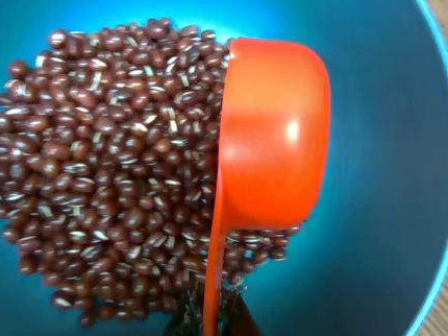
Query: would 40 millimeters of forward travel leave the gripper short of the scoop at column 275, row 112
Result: No.
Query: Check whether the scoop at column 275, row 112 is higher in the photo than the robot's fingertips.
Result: Yes.
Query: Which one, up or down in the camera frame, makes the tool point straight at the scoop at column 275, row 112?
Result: Up.
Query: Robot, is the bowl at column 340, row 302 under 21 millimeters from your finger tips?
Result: No.
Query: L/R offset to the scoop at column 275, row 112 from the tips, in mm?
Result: Right: 14 millimeters.
